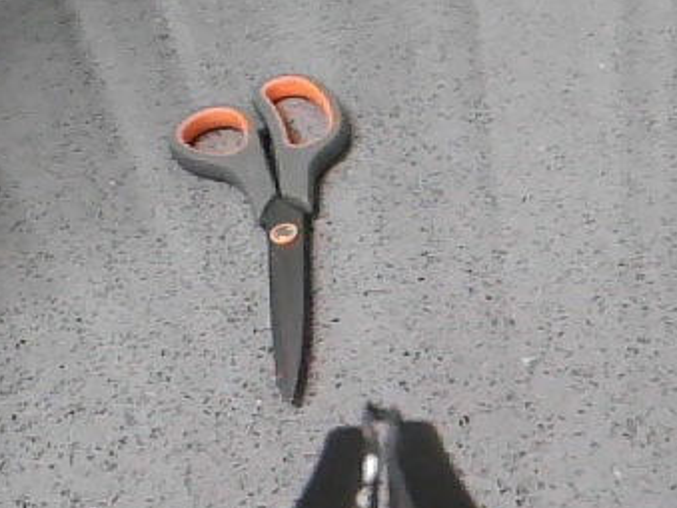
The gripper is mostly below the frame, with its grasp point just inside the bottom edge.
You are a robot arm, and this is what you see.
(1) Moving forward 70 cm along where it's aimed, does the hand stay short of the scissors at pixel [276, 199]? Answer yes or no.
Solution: No.
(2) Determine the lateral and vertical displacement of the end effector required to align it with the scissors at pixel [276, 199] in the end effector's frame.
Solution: Left: 3.9 cm; down: 5.6 cm.
